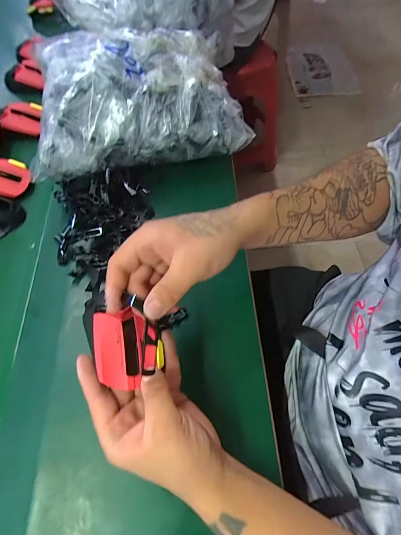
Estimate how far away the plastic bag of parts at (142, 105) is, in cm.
47.8
